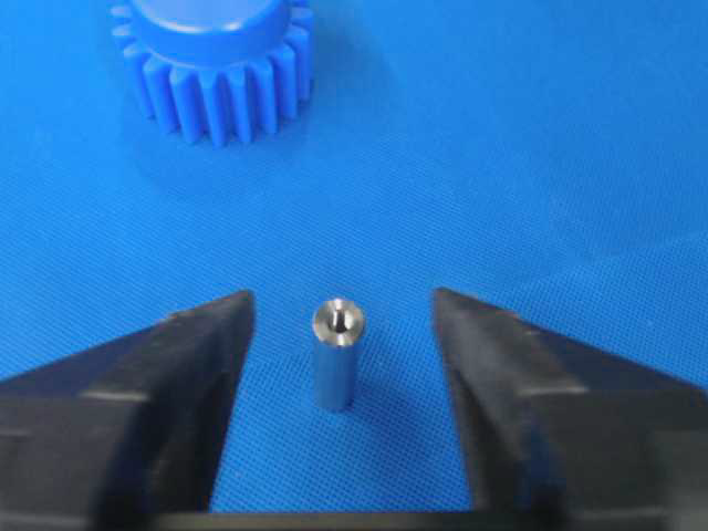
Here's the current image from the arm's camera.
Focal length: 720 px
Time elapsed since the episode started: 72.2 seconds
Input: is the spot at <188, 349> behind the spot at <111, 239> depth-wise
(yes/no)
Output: no
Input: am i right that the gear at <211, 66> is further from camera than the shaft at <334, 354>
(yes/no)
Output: yes
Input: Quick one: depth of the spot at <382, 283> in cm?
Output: 22 cm.
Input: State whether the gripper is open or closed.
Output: The gripper is open.
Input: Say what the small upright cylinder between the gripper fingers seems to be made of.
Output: It seems to be made of shiny metal.
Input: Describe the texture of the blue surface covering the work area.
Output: fine woven texture
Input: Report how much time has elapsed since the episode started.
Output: 72.2 seconds
